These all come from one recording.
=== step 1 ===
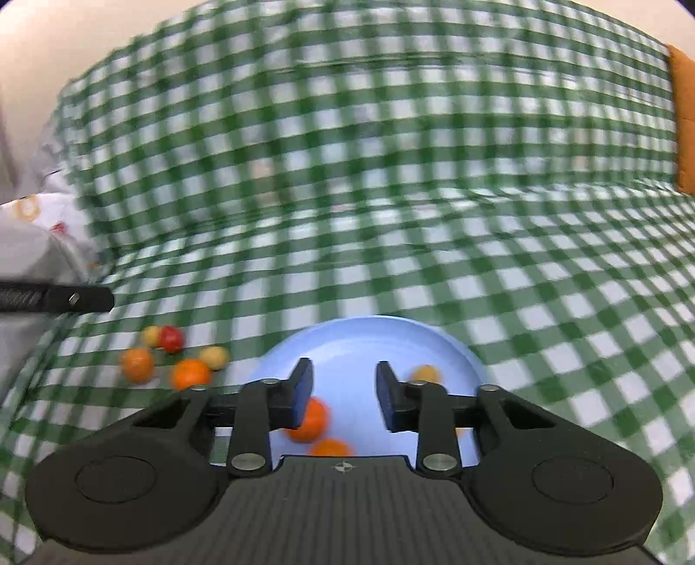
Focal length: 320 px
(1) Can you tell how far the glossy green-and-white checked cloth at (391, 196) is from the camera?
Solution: 531 mm
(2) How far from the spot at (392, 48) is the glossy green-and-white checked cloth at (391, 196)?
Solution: 262 mm
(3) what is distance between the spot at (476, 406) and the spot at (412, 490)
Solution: 46 mm
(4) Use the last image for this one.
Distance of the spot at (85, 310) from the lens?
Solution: 171 mm
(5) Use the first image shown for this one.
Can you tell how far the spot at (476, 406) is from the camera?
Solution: 86 mm
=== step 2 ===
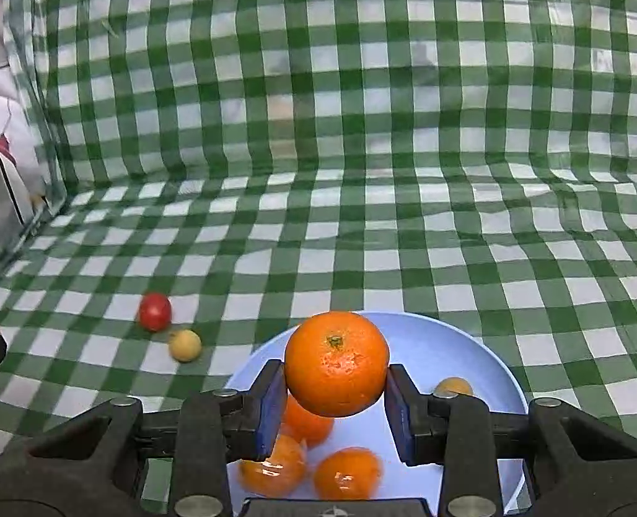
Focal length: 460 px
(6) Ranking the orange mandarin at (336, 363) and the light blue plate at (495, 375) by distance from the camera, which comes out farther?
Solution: the light blue plate
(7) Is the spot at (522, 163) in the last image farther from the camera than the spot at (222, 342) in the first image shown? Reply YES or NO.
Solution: YES
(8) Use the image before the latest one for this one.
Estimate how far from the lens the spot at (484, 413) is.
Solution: 77 mm
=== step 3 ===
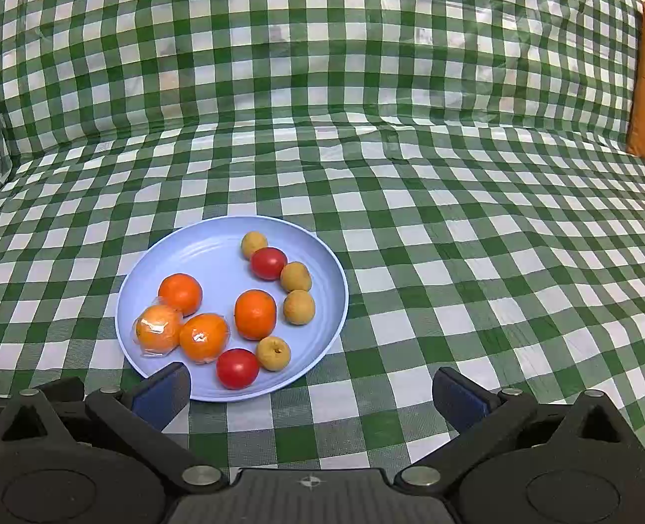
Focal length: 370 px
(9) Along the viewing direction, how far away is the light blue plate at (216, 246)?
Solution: 367 mm
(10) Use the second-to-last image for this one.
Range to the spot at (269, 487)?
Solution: 238 mm
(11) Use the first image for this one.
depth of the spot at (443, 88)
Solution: 447 mm
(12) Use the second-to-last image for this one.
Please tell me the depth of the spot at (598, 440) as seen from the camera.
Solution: 71 mm
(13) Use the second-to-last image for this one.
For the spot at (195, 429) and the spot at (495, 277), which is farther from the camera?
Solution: the spot at (495, 277)
